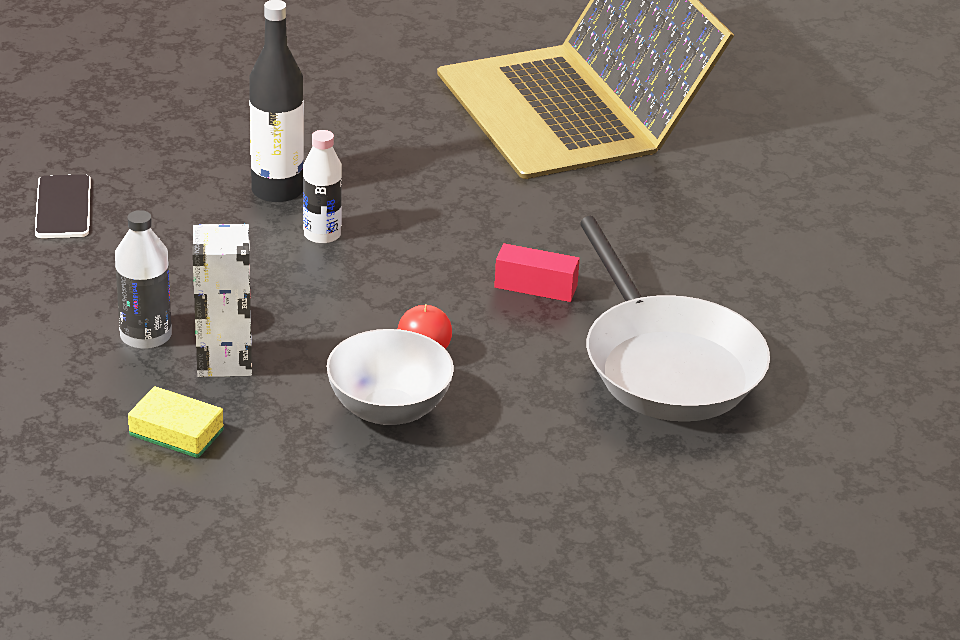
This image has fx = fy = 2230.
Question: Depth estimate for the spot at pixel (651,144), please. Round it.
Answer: 3.4 m

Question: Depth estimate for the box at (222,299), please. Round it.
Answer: 2.8 m

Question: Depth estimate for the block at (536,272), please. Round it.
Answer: 3.1 m

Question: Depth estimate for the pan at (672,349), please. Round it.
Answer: 3.0 m

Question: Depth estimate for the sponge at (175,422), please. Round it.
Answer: 2.8 m

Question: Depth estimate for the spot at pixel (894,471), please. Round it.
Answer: 2.8 m

